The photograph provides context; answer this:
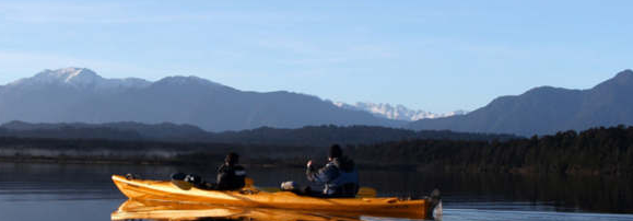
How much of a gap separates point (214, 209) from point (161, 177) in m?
24.4

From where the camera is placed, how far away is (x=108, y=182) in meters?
41.0

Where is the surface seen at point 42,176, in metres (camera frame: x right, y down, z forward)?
(-14.26, 3.43, 44.88)

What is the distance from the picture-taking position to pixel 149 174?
52574 mm

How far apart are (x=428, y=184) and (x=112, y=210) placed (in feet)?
83.8

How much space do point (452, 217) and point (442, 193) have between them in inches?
584

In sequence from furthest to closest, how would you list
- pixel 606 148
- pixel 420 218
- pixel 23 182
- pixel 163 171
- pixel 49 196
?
pixel 606 148, pixel 163 171, pixel 23 182, pixel 49 196, pixel 420 218

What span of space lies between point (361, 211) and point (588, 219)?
5.48 meters

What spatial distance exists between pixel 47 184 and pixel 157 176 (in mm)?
13012

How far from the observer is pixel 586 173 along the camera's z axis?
7666cm

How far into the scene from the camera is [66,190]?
3213 cm

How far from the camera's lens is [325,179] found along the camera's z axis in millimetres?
22224

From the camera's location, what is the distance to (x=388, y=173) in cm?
6851

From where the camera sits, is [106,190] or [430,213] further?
[106,190]

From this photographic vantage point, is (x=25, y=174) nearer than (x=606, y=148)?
Yes

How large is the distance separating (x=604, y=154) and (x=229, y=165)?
199ft

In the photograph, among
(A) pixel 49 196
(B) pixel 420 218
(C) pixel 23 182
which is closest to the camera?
(B) pixel 420 218

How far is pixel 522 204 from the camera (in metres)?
29.6

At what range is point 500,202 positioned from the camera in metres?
29.8

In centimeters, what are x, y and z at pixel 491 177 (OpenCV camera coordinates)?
(1214, 468, 6150)

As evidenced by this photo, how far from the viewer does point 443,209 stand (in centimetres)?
2469

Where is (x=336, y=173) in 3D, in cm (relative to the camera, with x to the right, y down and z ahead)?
(49, 158, 2208)
